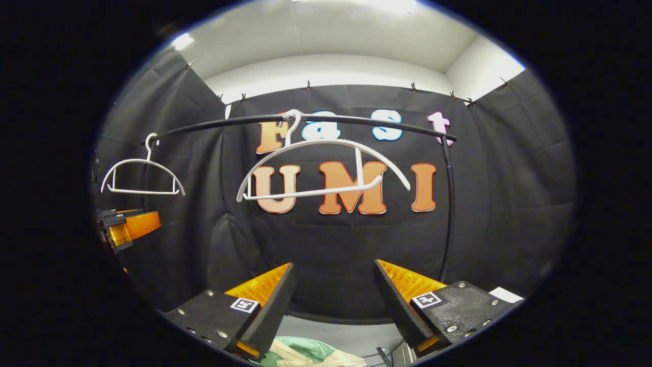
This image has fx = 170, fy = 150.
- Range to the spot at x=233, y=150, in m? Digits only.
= 1.071
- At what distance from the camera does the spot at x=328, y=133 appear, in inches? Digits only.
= 39.7
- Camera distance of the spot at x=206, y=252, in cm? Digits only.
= 76.9
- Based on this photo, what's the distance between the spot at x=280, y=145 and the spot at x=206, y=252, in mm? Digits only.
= 974
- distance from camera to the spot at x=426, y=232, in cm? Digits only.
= 82.8
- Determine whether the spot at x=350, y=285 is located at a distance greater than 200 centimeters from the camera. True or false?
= False
